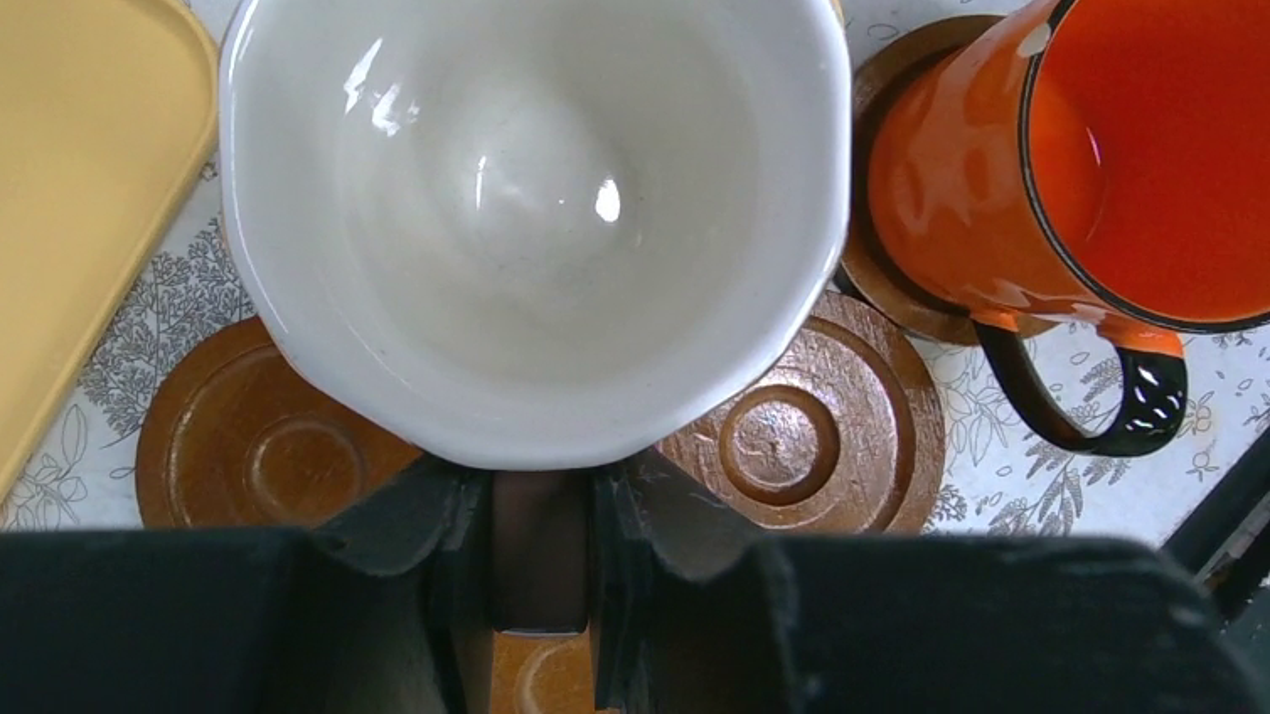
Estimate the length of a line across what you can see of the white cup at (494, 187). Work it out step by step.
Actual span ≈ 7.9 cm
Edges: (224, 187), (846, 187)
Span in the image = 846 - 224 = 622 px
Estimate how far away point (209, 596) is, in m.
0.032
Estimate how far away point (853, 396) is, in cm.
24.2
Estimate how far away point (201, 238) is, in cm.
24.4
